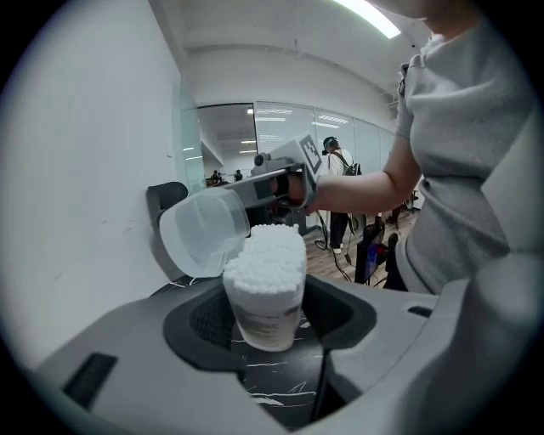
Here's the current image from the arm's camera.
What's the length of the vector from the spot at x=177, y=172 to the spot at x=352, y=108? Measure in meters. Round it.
3.53 meters
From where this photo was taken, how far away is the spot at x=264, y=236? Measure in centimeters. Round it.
8 centimeters
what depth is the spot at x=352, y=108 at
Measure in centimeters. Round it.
209 centimeters
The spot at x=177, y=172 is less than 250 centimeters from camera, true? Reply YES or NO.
YES
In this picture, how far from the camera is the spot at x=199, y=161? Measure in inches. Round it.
67 inches
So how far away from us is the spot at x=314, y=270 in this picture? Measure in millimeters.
1578 millimeters
